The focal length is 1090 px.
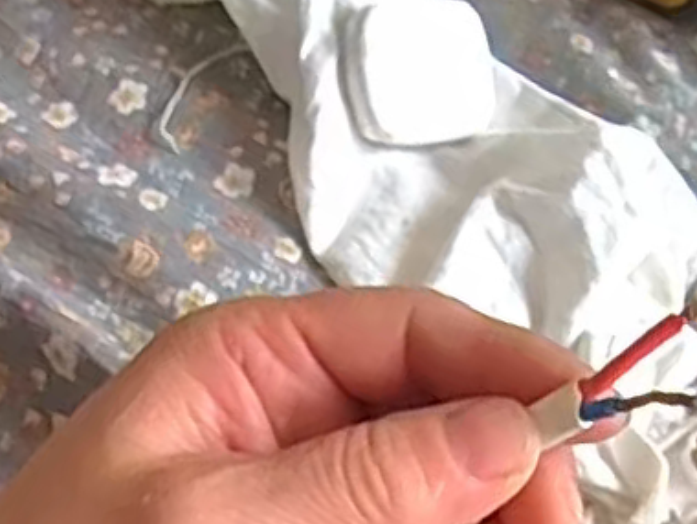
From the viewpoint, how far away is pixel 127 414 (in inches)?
7.55

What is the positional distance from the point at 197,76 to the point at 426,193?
8.8cm

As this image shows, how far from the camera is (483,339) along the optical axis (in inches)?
7.60

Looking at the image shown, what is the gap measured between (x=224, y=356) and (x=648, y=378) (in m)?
0.150

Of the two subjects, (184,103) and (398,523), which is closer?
(398,523)

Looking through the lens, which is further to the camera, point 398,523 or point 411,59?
point 411,59

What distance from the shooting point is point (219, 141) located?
351 millimetres

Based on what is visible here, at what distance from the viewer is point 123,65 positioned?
366 mm

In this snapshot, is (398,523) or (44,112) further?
(44,112)

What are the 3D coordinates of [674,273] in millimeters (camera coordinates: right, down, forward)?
(96, 4, 318)

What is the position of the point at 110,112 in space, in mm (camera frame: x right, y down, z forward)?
(-76, -48, 356)

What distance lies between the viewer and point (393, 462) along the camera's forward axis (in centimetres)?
17.9

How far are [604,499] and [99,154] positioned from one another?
18.4cm

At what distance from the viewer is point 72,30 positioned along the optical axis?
374mm

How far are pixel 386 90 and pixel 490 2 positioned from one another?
6.4 cm

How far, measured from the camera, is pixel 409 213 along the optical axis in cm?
33.3

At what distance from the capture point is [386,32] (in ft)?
1.118

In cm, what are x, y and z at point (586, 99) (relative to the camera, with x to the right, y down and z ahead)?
(7.9, -5.4, 36.0)

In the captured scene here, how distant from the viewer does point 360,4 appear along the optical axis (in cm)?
34.2

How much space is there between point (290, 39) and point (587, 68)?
10.0 centimetres
